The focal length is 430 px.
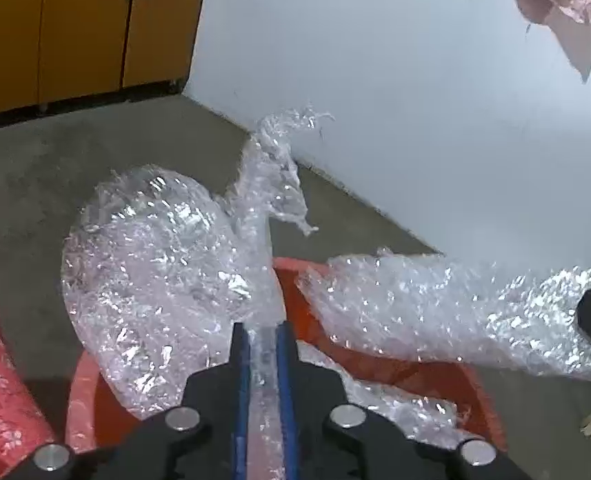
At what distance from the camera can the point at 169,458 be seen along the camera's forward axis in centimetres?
6.8

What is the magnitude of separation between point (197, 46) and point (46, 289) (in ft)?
4.445

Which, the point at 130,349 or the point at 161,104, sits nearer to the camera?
the point at 130,349

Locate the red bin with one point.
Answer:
(403, 376)

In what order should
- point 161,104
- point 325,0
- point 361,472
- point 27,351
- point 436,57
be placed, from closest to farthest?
point 361,472 < point 27,351 < point 436,57 < point 325,0 < point 161,104

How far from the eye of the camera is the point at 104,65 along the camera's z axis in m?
1.472

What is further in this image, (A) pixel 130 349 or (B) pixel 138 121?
(B) pixel 138 121

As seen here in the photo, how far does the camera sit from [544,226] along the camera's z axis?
1.079m

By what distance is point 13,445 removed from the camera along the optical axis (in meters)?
0.159

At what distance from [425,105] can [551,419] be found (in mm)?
965

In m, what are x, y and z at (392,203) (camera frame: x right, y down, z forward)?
(0.328, -0.123, 1.397)

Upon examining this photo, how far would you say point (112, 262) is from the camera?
0.153 m

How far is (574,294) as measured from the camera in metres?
0.129

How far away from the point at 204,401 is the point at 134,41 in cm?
177.0

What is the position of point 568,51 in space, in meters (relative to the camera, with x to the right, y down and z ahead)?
(0.735, -0.489, 0.869)

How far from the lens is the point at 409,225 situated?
1384 mm

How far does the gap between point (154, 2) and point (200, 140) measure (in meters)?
0.626

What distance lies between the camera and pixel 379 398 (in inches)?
5.47
